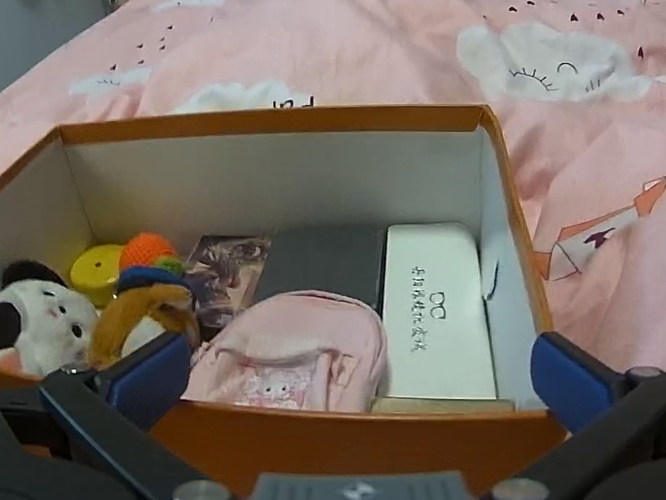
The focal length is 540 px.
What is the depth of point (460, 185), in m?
0.343
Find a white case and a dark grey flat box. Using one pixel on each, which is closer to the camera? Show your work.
White case: pixel (436, 301), depth ≈ 30.0 cm
Dark grey flat box: pixel (323, 261), depth ≈ 33.1 cm
Depths: 30.0 < 33.1
Closer: white case
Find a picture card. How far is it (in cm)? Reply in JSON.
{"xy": [226, 265], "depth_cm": 34.4}
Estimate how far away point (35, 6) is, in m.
1.622
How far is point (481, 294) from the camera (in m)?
0.311
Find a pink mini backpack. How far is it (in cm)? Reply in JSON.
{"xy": [298, 352], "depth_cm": 23.1}
